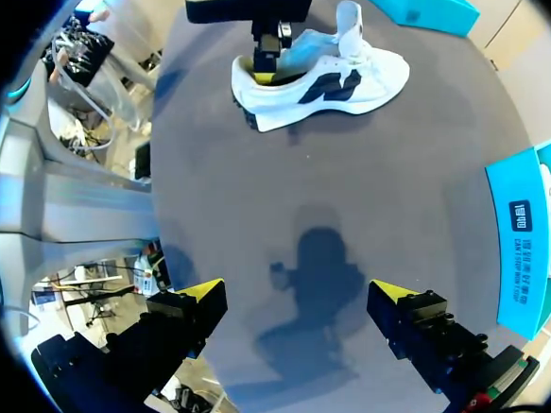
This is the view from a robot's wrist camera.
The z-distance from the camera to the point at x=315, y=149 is 28.6 centimetres.
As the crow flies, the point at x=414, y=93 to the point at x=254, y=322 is 49.5 centimetres.
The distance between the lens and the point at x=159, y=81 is 38.7 centimetres.
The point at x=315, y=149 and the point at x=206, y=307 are 25.9 centimetres apart.
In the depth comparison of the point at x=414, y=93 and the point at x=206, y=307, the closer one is the point at x=206, y=307.
